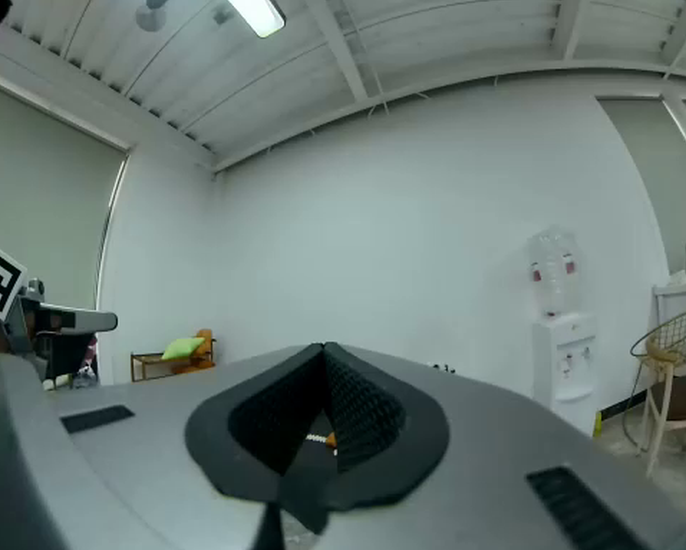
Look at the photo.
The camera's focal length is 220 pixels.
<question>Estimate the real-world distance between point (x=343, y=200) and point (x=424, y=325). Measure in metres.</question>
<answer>approx 1.07 m</answer>
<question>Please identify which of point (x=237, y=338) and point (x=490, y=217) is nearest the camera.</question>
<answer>Point (x=490, y=217) is the nearer one.</answer>
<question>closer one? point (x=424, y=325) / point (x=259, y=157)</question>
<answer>Point (x=424, y=325) is closer to the camera.</answer>
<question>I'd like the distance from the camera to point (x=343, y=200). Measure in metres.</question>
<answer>Close to 1.62 m.</answer>
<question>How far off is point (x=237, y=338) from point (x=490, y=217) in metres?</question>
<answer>approx 2.20 m</answer>
